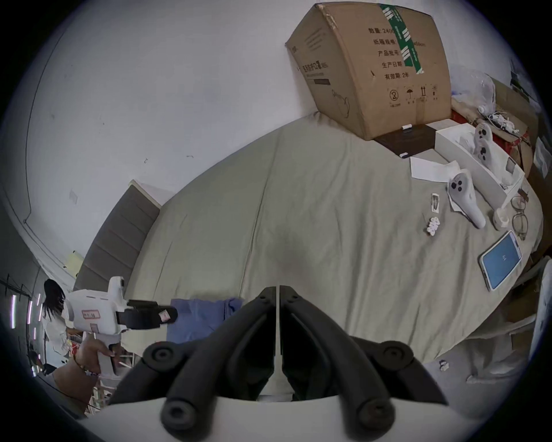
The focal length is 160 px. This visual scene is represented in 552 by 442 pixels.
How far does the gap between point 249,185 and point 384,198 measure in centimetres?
46.8

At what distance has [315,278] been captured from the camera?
287 mm

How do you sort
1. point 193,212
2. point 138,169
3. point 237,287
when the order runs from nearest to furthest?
1. point 237,287
2. point 193,212
3. point 138,169

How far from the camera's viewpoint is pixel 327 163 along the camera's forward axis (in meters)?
0.486

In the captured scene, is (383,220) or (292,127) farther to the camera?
(292,127)

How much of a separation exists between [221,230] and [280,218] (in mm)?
218

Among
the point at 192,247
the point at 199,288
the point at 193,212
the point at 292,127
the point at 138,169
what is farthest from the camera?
the point at 138,169

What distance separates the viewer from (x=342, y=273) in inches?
10.61

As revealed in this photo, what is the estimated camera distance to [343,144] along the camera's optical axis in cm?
51.5

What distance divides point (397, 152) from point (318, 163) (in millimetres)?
260

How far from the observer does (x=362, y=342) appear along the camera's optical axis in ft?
0.177

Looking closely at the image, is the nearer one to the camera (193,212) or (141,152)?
(193,212)

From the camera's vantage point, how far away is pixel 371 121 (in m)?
0.423

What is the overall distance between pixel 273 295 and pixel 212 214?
0.589 metres

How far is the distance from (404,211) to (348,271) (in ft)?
0.583

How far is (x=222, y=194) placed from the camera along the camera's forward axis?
68.9 cm

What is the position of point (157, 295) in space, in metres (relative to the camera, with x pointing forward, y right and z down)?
(0.484, -0.458, 0.286)

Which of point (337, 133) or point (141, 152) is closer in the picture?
point (337, 133)

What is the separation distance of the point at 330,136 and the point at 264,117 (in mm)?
530

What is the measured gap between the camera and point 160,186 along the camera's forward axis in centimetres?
115.2

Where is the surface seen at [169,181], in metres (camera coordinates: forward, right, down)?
(1.134, -0.874, -0.324)

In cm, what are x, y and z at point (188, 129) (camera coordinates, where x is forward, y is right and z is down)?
(88.2, -58.8, -61.2)

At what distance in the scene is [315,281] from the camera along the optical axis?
28.5 cm
